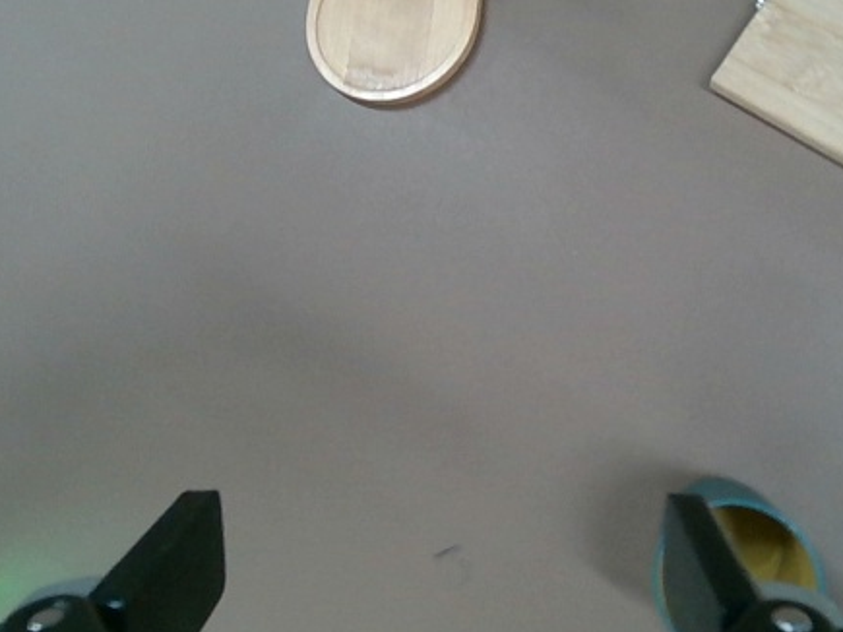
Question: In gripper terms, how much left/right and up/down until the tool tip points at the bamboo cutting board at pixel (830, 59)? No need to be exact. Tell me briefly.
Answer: I'd say 9 inches to the right and 6 inches up.

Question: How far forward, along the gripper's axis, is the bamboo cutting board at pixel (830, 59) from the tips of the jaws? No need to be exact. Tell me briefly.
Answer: 13 inches from the fingertips.

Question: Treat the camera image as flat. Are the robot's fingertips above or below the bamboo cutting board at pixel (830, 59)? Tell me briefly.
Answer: The robot's fingertips appear below the bamboo cutting board at pixel (830, 59) in the camera image.

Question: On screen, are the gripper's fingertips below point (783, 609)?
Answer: No.

